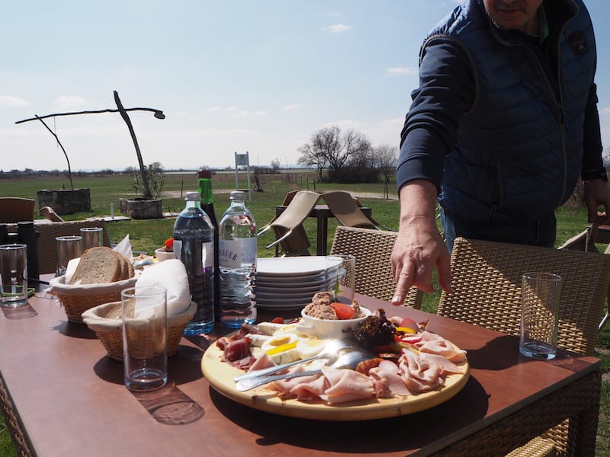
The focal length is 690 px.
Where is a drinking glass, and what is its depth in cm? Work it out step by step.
Pixel: (144, 337)
Edge pixels: (144, 287), (145, 390)
Size in the image = √((145 − 144)² + (390 − 287)²) = 103 px
Physical size ≈ 15.9 cm
Depth = focal length × physical size / size in the image = 690 × 15.9 / 103 = 106.5 cm
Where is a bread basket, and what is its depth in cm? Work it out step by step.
Pixel: (116, 328)
Edge pixels: (82, 319), (183, 330)
Size in the image = √((183 − 82)² + (330 − 319)²) = 102 px
Physical size ≈ 16.7 cm
Depth = focal length × physical size / size in the image = 690 × 16.7 / 102 = 113.0 cm
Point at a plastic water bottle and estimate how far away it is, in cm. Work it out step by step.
Pixel: (197, 260)
Edge pixels: (189, 192), (204, 332)
Size in the image = √((204 − 189)² + (332 − 192)²) = 141 px
Physical size ≈ 26.4 cm
Depth = focal length × physical size / size in the image = 690 × 26.4 / 141 = 129.2 cm
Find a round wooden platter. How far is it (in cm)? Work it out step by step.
Pixel: (320, 408)
Edge pixels: (206, 378), (460, 390)
Size in the image = √((460 − 206)² + (390 − 378)²) = 254 px
Physical size ≈ 34.0 cm
Depth = focal length × physical size / size in the image = 690 × 34.0 / 254 = 92.4 cm
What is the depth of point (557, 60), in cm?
164.4
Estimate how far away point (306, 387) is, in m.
0.944
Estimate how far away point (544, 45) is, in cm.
166.9
